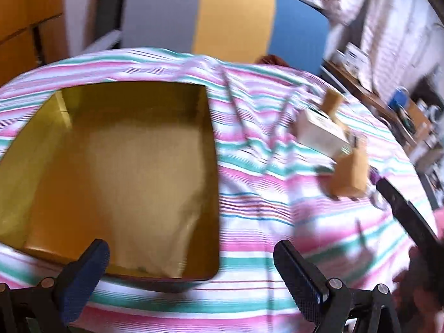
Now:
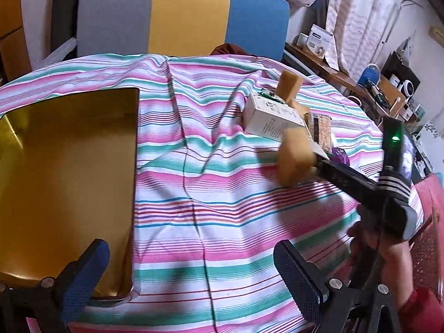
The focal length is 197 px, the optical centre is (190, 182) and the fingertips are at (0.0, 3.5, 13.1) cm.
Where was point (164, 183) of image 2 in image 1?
[232, 178]
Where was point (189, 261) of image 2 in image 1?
[254, 252]
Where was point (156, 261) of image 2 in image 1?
[224, 249]
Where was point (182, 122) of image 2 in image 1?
[244, 124]
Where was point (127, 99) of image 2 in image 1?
[192, 94]
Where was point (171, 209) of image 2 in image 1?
[238, 202]
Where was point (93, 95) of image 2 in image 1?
[155, 85]
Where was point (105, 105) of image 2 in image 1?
[167, 97]
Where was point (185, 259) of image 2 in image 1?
[251, 250]
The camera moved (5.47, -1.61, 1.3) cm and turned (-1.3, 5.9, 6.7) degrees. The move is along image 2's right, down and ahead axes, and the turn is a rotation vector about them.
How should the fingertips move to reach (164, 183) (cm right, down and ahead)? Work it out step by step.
Match in image 1: (232, 178)
Lens distortion: small
Without the rotation = (232, 178) rotated by (1.3, -5.9, -6.7) degrees = (210, 170)
Shift in x = 210 - 164 = 46 px
Pixels from centre = 210 - 190 = 20 px
Depth = (focal length * move right - pixels from centre * move ahead) / shift = (197 * 5.47 - 20 * 1.3) / 46 = (1077.59 - 26) / 46 = 1051.59 / 46 = 22.9 cm
Right of the camera = (x - centre x) * depth / focal length = (164 - 190) * 22.9 / 197 = -3.0 cm
Down from the camera = (y - centre y) * depth / focal length = (183 - 182) * 22.9 / 197 = 0.1 cm
Offset = (right, down, depth) - fingertips = (-3.0, 0.1, 22.9) - (0.0, 3.5, 13.1) = (-3.0, -3.4, 9.8) cm
Between the fingers? no
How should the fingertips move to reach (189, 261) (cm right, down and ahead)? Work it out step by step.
Match in image 1: (254, 252)
Lens distortion: too large to triangulate
Estimated depth: about 18.2 cm
Right of the camera: about -0.1 cm
Down from the camera: about 7.7 cm
Offset = (right, down, depth) - fingertips = (-0.1, 7.7, 18.2) - (0.0, 3.5, 13.1) = (-0.1, 4.2, 5.1) cm
Between the fingers? no
